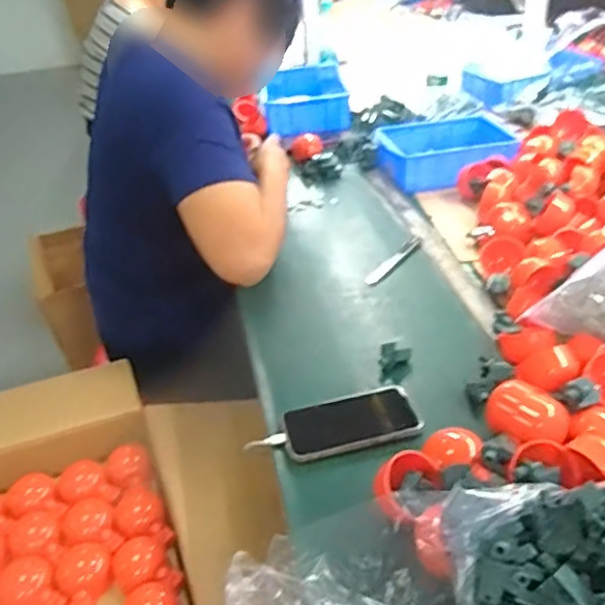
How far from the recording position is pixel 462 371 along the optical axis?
757mm

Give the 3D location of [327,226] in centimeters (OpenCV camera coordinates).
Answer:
(4.5, -13.5, 110.9)

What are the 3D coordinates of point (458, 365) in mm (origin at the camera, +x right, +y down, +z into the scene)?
(191, 77, 767)

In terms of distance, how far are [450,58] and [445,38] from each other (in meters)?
0.078

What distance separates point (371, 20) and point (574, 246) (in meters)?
1.579

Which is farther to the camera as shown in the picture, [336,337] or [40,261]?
[40,261]

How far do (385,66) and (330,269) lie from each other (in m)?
1.327

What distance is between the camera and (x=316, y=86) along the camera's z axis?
1.673 meters

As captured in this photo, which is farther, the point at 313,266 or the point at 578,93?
the point at 578,93

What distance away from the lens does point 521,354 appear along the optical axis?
71.9 centimetres

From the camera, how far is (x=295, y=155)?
1328 millimetres

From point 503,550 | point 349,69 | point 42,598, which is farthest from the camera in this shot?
point 349,69

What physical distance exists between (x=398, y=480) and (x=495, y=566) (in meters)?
0.140

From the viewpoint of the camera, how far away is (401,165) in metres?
1.187

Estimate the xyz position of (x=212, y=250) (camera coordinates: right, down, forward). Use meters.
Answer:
(-0.120, -0.070, 0.833)

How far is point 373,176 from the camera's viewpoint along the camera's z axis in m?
1.257

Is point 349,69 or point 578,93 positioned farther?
point 349,69

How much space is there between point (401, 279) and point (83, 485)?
0.529 metres

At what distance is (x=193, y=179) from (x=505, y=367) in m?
0.504

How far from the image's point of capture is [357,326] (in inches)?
33.29

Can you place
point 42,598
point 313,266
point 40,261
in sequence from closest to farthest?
point 42,598 < point 313,266 < point 40,261

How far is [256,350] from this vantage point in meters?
0.811

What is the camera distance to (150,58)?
896 millimetres
